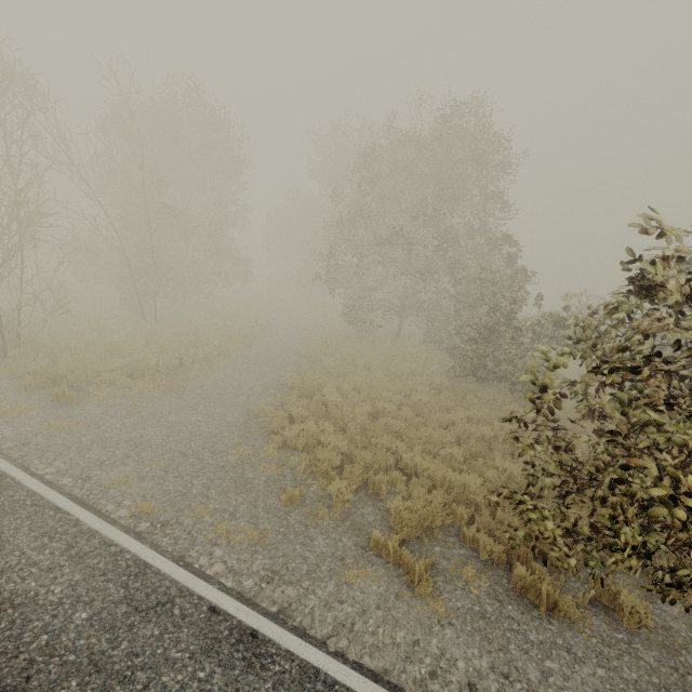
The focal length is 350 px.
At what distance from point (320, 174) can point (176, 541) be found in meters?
28.3

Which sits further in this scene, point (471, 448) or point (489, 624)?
point (471, 448)

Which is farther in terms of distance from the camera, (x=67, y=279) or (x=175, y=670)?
(x=67, y=279)

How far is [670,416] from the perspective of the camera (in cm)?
258

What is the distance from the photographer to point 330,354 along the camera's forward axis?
15.9 m

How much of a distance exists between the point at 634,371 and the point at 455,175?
53.6ft

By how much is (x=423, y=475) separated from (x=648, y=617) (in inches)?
160

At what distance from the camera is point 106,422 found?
26.8ft

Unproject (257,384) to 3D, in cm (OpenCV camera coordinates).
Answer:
(-313, 136, 1229)

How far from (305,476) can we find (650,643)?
5530 mm

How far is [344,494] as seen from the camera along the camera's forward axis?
632cm

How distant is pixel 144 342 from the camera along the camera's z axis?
573 inches

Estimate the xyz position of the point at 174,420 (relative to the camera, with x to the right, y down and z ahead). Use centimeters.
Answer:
(-430, 186, 869)

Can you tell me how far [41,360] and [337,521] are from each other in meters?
10.6

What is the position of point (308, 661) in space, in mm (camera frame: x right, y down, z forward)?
(-395, 3336, 3662)

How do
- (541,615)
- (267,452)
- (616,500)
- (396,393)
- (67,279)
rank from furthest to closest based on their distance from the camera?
(67,279)
(396,393)
(267,452)
(541,615)
(616,500)

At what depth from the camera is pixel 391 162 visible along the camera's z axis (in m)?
16.9

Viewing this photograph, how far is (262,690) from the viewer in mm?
3342

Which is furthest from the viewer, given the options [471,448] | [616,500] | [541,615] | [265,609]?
[471,448]

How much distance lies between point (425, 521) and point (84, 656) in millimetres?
4724

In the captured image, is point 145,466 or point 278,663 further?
point 145,466

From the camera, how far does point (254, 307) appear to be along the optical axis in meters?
26.2

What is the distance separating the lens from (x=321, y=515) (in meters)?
5.96
